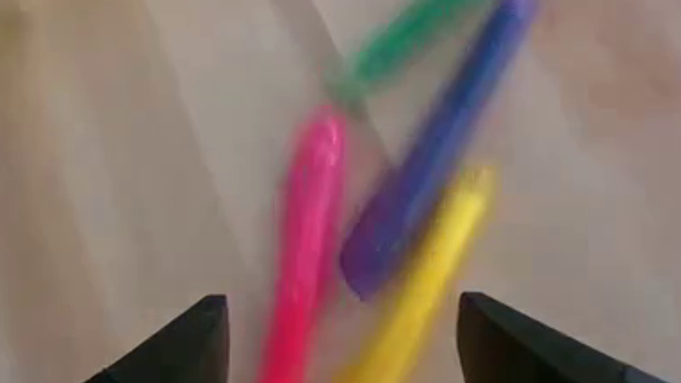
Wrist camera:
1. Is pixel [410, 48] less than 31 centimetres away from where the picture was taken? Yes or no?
Yes.
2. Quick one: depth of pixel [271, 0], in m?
0.177 metres, roughly.
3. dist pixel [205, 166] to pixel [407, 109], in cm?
It comes to 5.9 centimetres.
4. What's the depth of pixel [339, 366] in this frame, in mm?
Roughly 143 millimetres from the viewpoint.
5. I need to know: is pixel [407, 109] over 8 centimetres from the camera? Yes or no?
Yes.
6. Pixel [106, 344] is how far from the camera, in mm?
Its depth is about 160 millimetres.
